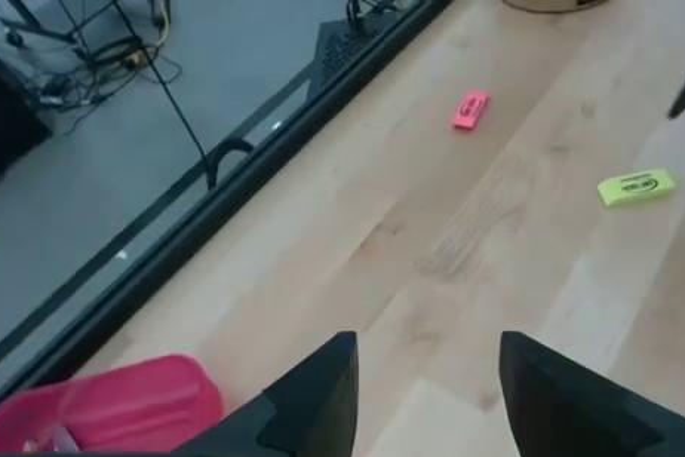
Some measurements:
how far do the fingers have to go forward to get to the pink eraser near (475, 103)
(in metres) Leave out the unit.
0.348
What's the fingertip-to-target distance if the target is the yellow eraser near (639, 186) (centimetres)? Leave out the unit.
30.2
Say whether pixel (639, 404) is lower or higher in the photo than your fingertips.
lower
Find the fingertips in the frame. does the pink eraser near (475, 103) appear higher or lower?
higher
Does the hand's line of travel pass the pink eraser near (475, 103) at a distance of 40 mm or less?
no
